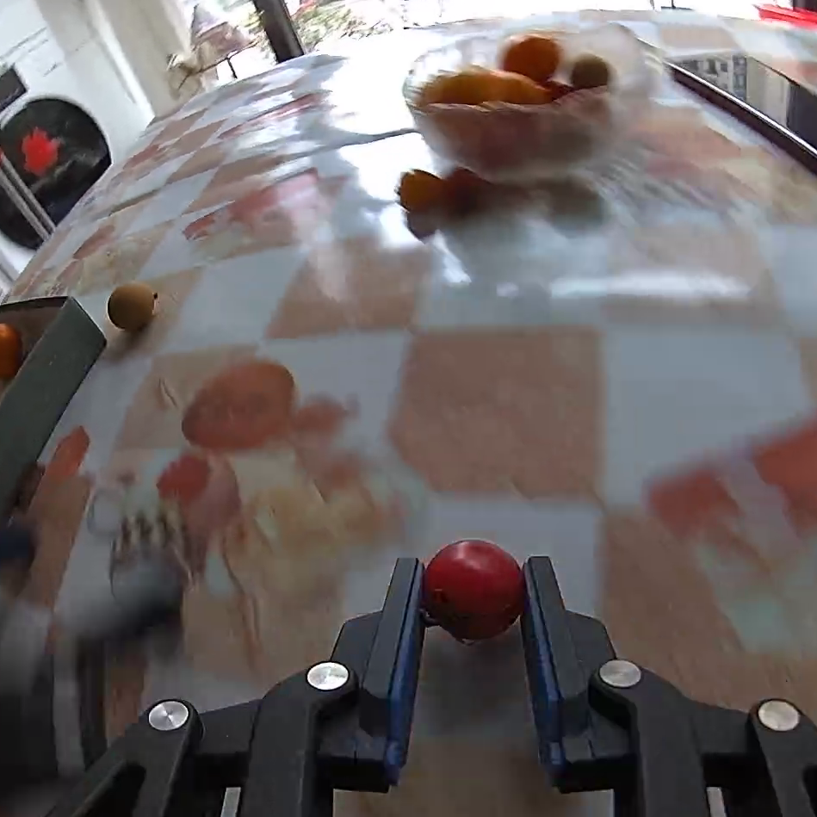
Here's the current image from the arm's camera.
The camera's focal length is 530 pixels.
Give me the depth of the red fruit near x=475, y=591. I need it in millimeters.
103 mm
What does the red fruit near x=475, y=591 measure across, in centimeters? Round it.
2 cm
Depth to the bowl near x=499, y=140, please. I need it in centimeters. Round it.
19 cm
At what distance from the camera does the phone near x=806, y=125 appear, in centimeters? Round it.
20 cm
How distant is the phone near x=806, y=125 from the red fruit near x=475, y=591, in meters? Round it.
0.29 m
